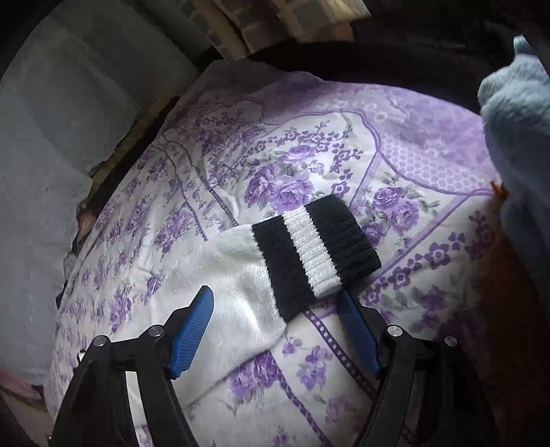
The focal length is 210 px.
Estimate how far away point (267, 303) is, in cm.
11.9
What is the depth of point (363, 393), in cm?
7.2
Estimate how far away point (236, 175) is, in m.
0.21
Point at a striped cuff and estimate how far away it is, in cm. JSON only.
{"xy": [316, 249], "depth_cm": 11.3}
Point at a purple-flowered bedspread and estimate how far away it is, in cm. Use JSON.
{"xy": [256, 142], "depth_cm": 22.0}
